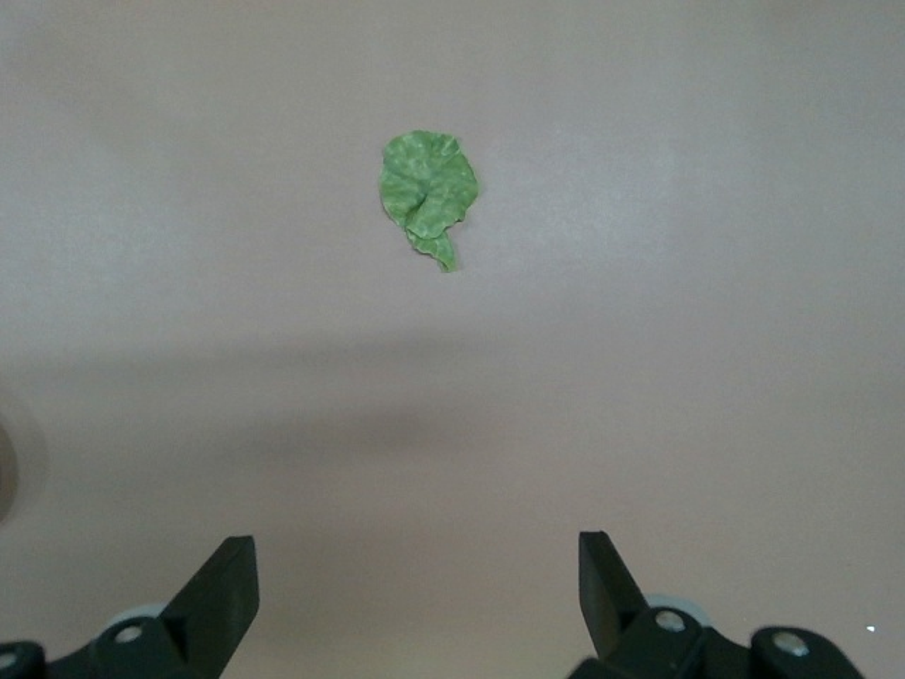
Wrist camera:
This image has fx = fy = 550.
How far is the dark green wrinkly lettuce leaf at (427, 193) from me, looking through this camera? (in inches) 22.8in.
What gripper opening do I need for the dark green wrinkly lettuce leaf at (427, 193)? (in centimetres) 9.8cm.
